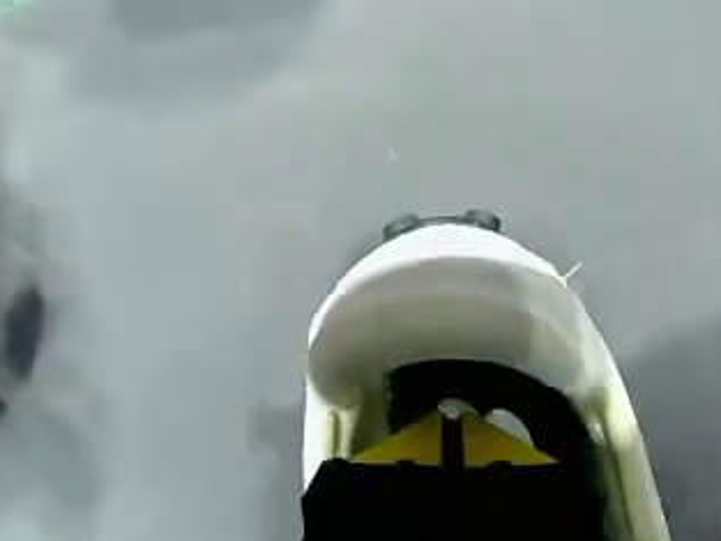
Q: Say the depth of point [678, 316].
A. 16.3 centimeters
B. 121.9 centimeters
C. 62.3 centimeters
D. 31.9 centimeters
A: A
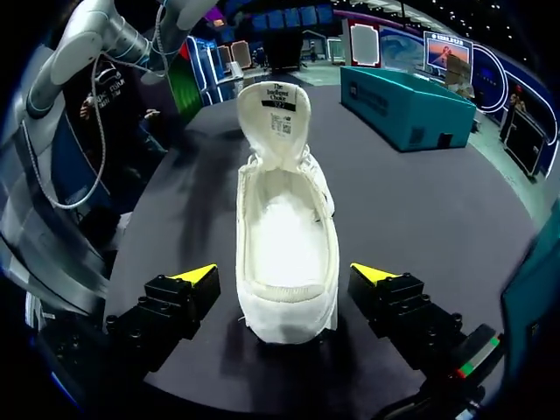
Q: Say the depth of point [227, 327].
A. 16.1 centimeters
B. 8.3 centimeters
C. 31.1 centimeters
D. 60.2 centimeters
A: A
